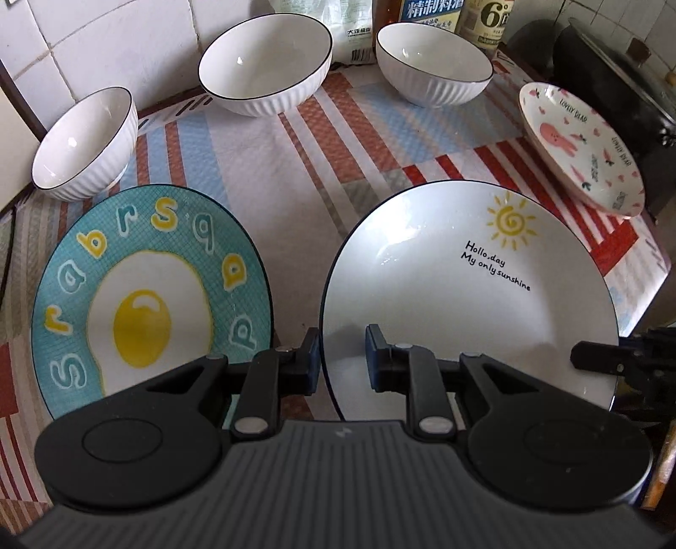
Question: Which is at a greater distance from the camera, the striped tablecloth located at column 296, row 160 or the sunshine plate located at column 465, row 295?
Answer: the striped tablecloth

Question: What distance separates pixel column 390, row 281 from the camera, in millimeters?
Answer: about 191 millimeters

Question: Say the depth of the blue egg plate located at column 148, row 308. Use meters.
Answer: about 0.201 meters

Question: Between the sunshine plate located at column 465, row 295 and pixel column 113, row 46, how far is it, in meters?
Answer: about 0.371 meters

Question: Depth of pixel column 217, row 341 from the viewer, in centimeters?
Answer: about 19.5 centimeters

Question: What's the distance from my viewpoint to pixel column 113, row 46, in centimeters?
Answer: about 18.2 centimeters

